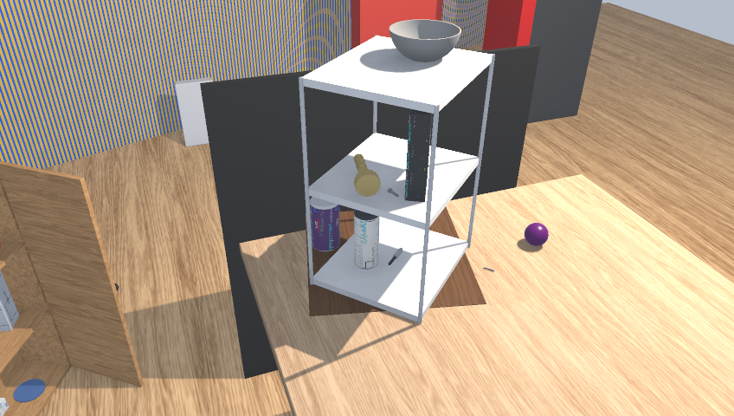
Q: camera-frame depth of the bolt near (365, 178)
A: 1.06 m
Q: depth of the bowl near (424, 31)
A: 1.12 m
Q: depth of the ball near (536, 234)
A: 1.32 m
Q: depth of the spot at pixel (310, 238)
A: 1.17 m
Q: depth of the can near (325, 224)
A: 1.28 m
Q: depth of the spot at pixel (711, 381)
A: 1.02 m
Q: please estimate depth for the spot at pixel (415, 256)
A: 1.29 m
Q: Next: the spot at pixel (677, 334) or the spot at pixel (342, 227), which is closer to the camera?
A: the spot at pixel (677, 334)
